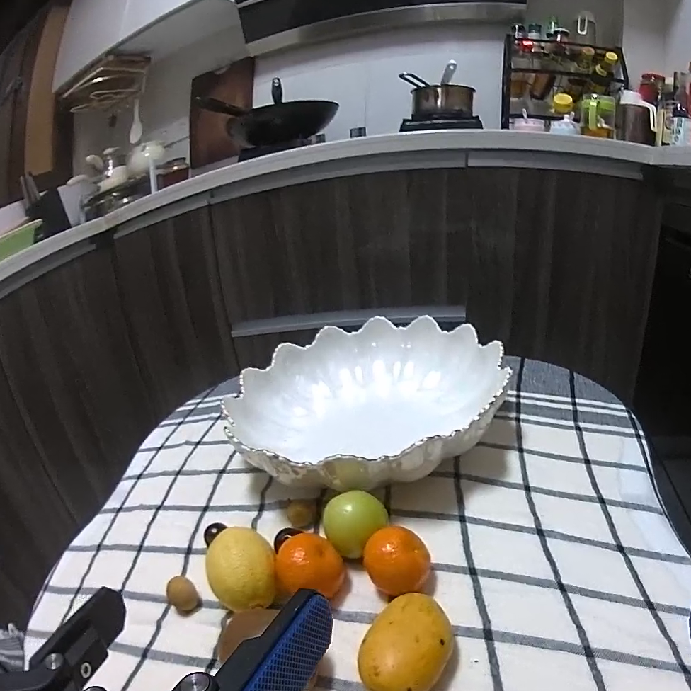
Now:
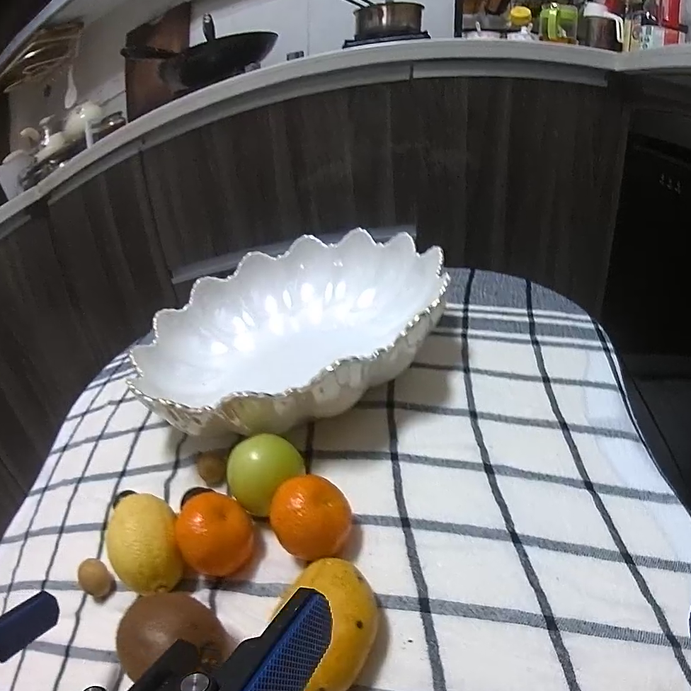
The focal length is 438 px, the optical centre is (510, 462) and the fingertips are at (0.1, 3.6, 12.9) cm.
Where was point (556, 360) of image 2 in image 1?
[595, 444]
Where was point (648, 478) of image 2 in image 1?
[669, 544]
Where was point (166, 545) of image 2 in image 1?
[267, 572]
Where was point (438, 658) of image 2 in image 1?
[498, 674]
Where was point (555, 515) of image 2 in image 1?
[593, 570]
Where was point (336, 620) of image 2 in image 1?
[425, 637]
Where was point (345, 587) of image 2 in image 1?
[430, 614]
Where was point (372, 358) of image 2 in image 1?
[450, 437]
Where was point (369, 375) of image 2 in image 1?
[446, 450]
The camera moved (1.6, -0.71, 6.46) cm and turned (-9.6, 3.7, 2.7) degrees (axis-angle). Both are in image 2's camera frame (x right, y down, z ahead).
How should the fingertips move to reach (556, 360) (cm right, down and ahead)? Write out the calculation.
In image 1: (595, 444)
Lens distortion: small
With the camera's turn undone = (595, 444) rotated by (9.6, -3.7, -2.7) degrees = (565, 366)
Shift in x = 565 - 556 = 9 px, too small to triangulate
Depth by eye: about 35.6 cm
Right of the camera: about 3.8 cm
Down from the camera: about -8.6 cm
From the fingertips = (right, down, depth) - fingertips = (3.8, -8.6, 35.6) - (0.1, 3.6, 12.9) = (3.7, -12.2, 22.7) cm
Is that point where the fingertips would close? no
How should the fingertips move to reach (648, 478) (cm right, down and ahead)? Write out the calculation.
In image 1: (669, 544)
Lens distortion: too large to triangulate
Depth by eye: about 27.1 cm
Right of the camera: about 8.9 cm
Down from the camera: about 1.0 cm
From the fingertips = (right, down, depth) - fingertips = (8.9, 1.0, 27.1) - (0.1, 3.6, 12.9) = (8.8, -2.6, 14.2) cm
Is that point where the fingertips would close? no
